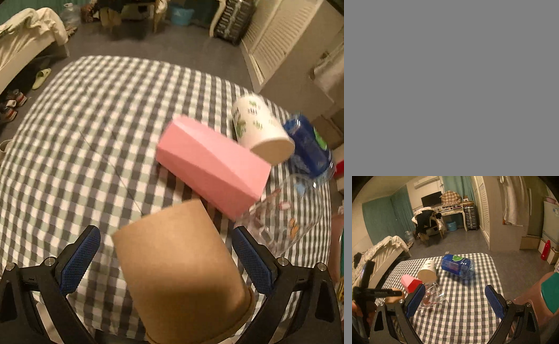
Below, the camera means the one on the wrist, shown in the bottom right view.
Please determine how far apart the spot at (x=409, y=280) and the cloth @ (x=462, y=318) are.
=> 0.7 feet
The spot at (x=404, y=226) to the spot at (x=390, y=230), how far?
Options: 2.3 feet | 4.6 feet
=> 2.3 feet
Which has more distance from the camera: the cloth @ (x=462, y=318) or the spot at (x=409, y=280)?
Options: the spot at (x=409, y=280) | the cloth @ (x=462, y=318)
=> the spot at (x=409, y=280)
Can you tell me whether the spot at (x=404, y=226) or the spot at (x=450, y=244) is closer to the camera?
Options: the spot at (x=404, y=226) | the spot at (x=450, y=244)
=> the spot at (x=450, y=244)
